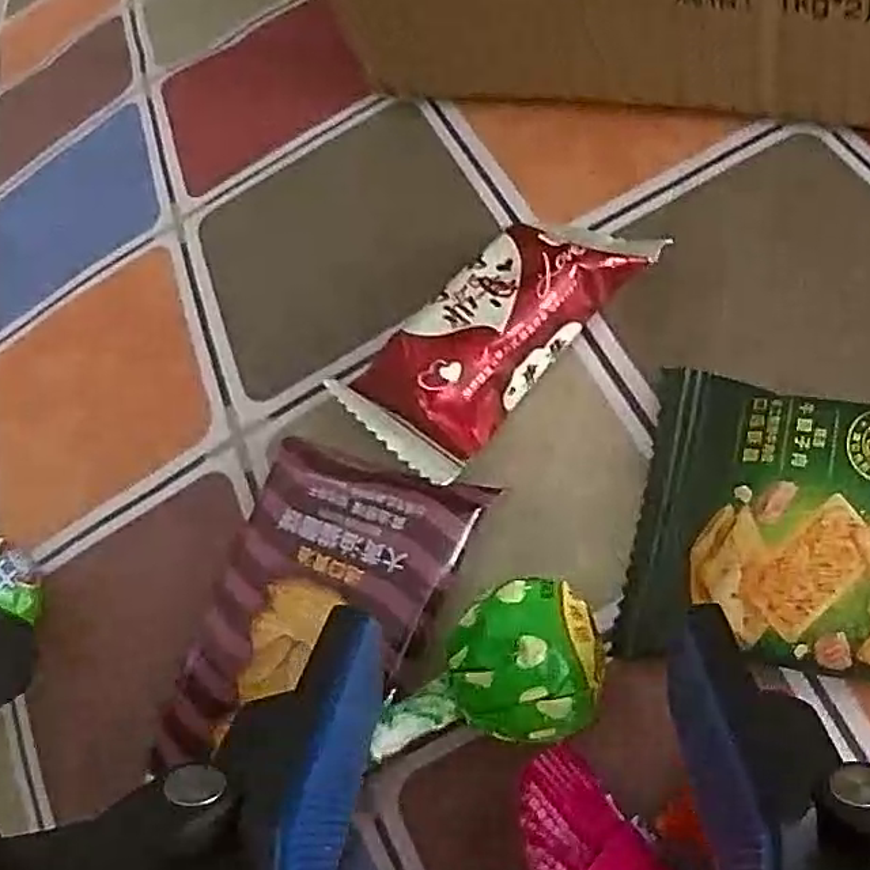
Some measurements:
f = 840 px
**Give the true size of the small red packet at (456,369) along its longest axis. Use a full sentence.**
Taking its longest dimension, the small red packet at (456,369) measures about 2.1 inches.

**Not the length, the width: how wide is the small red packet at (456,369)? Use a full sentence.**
The width across the small red packet at (456,369) works out to 0.9 inches.

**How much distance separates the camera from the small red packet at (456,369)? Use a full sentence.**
The depth of the small red packet at (456,369) is 5.7 inches.

